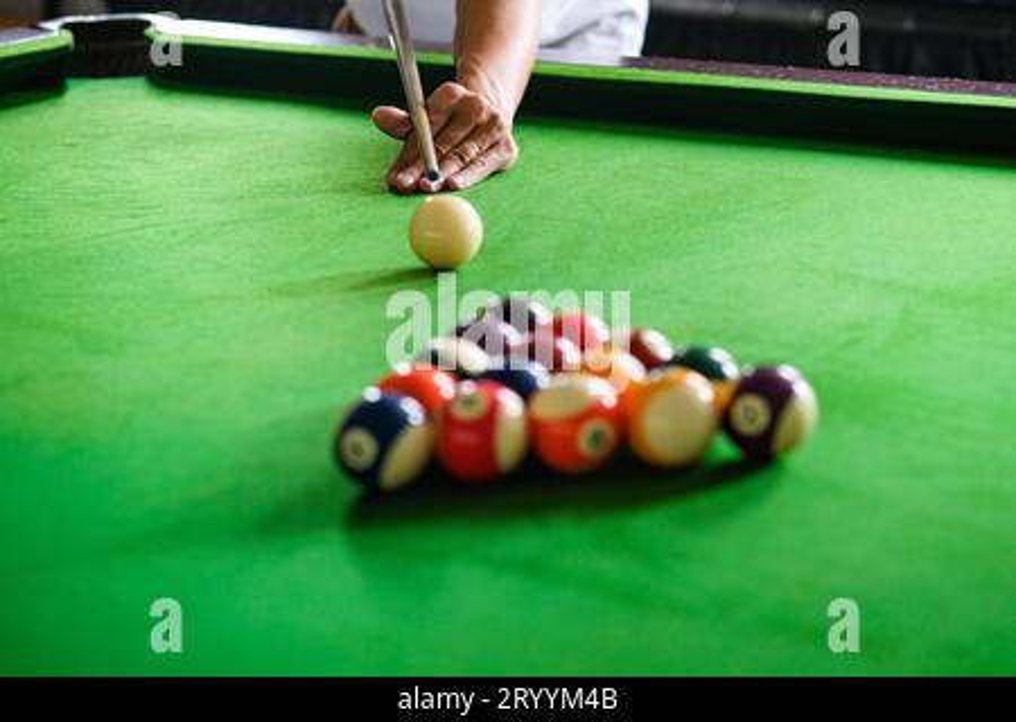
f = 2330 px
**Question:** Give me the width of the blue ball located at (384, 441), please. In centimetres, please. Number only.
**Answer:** 6

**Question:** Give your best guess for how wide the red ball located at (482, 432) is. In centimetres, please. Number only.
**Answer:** 6

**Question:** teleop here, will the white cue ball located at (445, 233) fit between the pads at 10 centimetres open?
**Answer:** yes

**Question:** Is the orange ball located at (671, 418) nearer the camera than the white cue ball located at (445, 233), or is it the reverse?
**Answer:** orange ball

